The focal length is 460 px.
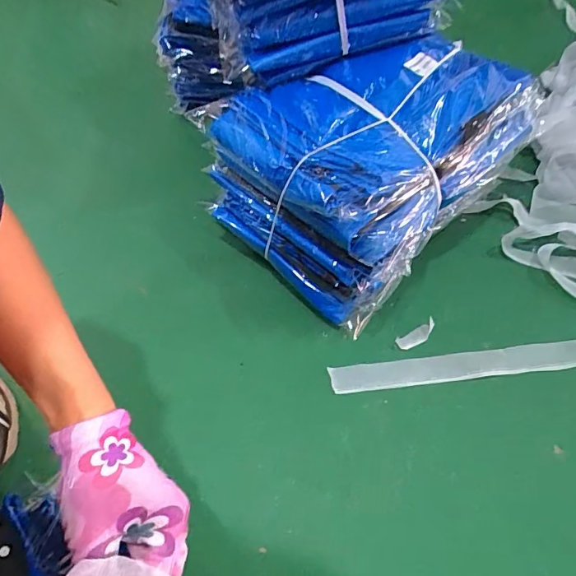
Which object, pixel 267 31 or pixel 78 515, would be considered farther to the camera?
pixel 267 31

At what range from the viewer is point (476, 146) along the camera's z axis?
0.54 meters

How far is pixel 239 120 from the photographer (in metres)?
0.57

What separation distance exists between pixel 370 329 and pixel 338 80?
0.33 metres

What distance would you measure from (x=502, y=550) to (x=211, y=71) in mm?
767

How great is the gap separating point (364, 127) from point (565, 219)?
36.6 cm

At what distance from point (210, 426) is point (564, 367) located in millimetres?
437

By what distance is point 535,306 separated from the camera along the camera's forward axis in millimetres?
617

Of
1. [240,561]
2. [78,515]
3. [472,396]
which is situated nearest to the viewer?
[78,515]

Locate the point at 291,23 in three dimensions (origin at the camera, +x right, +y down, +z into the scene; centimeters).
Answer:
(0.4, -31.8, 55.6)

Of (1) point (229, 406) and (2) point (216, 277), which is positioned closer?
(1) point (229, 406)

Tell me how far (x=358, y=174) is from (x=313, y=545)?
38.6 cm

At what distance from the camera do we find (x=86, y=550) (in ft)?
0.88

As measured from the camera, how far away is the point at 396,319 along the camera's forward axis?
23.92 inches

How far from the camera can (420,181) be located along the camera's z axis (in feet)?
1.70

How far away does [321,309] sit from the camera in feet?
1.96

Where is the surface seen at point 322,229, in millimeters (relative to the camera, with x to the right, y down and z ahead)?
(39, -66, 528)

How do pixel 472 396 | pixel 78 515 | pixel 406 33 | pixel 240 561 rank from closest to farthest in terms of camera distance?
pixel 78 515
pixel 240 561
pixel 472 396
pixel 406 33

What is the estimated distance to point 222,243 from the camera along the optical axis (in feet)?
2.27

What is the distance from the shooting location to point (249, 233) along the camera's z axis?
2.081 ft

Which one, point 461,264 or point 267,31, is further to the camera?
point 461,264

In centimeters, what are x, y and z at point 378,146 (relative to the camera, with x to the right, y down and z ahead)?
(10.1, -15.7, 51.4)

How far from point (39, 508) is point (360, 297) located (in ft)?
1.25
